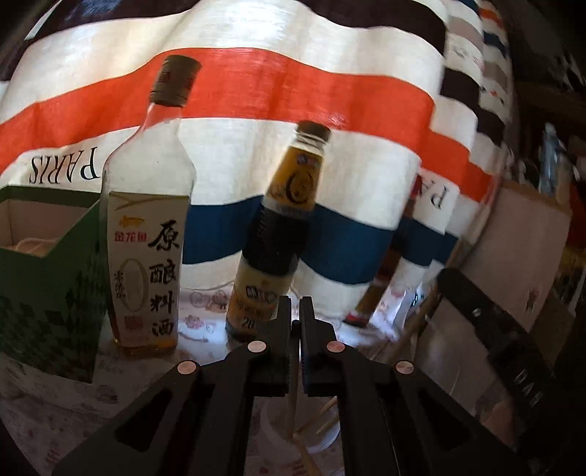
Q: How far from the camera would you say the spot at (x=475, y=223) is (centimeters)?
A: 30.0 cm
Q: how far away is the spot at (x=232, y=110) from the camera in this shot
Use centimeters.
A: 15.4 cm
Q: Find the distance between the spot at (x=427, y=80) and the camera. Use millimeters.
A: 144 mm
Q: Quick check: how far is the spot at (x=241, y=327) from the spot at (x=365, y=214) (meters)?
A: 0.176 m
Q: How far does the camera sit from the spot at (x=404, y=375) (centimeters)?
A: 6.1 cm
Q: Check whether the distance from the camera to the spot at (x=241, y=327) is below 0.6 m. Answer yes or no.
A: Yes
